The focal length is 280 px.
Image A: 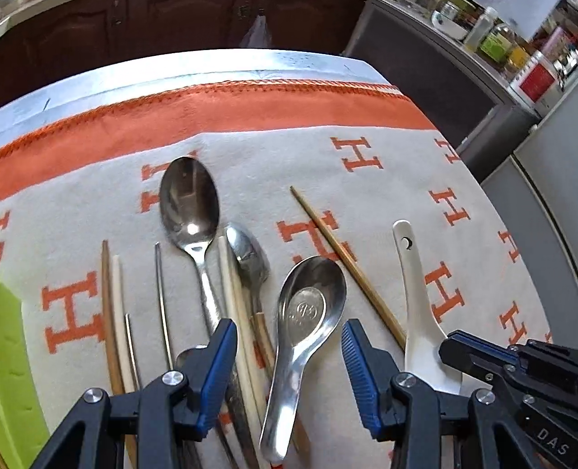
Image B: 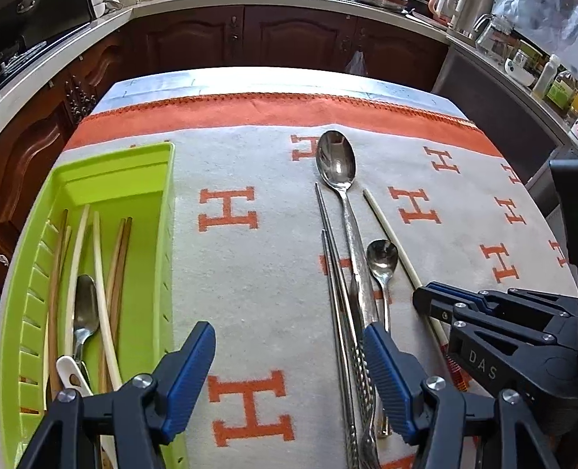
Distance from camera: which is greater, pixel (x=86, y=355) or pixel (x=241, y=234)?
pixel (x=241, y=234)
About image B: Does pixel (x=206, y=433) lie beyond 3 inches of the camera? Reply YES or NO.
YES
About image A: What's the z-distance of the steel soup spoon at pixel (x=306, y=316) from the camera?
6.3 inches
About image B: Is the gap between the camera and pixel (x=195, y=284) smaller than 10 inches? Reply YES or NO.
YES
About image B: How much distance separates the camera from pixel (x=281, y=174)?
9.8 inches
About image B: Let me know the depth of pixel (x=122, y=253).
7.0 inches
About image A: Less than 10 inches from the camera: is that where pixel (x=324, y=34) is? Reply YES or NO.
NO
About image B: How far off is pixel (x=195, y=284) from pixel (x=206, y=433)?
3.9 inches
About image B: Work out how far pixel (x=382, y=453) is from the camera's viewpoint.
4.9 inches
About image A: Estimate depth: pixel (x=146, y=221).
6.7 inches
